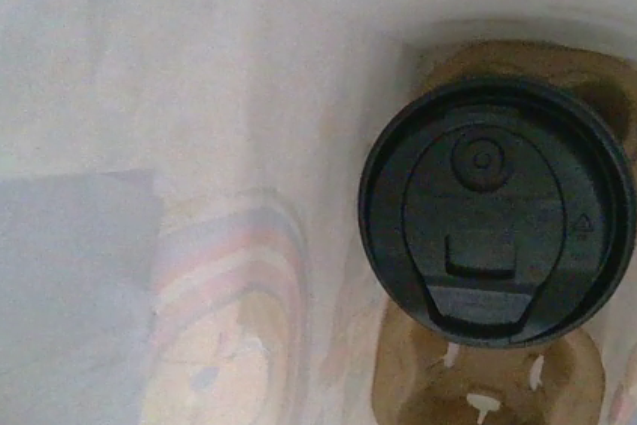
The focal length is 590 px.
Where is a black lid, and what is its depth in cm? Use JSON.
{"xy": [499, 201], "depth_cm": 17.1}
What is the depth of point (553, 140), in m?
0.16
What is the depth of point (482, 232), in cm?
17.4
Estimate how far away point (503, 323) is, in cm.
17.9
